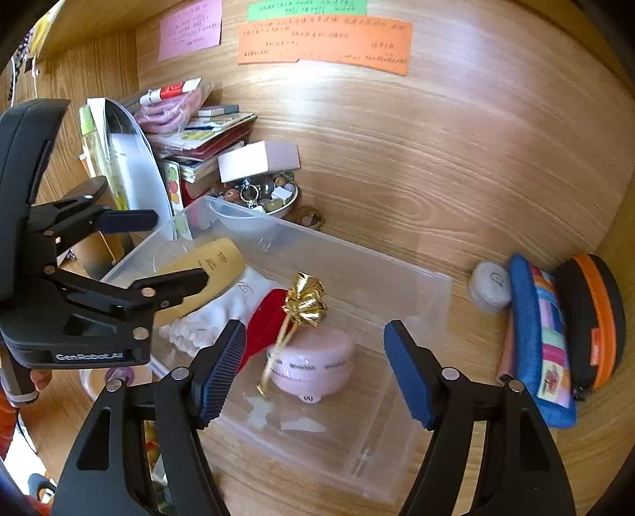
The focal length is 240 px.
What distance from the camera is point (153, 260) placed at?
19.8cm

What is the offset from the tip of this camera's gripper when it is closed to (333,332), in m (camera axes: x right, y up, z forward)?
(0.012, -0.010, 0.030)

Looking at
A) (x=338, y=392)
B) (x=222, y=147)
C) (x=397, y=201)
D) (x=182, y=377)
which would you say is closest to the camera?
(x=182, y=377)

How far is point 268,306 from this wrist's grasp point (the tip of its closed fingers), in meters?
0.045

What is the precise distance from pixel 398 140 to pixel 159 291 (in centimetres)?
25.5

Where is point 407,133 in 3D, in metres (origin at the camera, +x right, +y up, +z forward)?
(0.099, 0.137, 0.218)

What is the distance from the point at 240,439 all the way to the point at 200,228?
21.4 centimetres

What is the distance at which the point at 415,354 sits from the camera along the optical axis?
0.084m

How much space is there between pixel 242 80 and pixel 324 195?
19.5 centimetres

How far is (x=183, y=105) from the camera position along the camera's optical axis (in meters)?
0.210

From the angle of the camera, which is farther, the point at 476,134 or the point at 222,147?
the point at 222,147

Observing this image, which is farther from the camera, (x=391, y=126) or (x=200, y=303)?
(x=391, y=126)

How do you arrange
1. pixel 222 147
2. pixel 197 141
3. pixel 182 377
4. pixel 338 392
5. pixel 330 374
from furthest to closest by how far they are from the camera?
pixel 222 147 → pixel 197 141 → pixel 338 392 → pixel 330 374 → pixel 182 377

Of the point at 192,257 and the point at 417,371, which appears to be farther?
the point at 192,257

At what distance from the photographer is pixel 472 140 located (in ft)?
0.620

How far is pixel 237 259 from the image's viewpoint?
21.7cm

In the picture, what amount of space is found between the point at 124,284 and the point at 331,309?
201mm

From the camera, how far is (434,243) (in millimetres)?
285

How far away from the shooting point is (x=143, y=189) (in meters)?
0.266

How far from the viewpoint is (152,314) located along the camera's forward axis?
99 millimetres

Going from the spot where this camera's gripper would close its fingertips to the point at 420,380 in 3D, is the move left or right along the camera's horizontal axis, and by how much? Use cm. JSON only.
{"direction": "right", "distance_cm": 3.5}

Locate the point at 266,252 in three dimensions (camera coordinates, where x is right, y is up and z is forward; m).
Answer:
(-0.050, 0.012, 0.259)

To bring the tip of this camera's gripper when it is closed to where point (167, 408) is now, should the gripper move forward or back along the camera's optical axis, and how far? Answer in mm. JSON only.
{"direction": "back", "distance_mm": 75}

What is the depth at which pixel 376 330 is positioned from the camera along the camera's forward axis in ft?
0.736

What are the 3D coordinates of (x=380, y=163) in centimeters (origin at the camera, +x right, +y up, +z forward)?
(7.6, 11.4, 25.4)

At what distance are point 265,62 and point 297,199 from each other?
7.61 inches
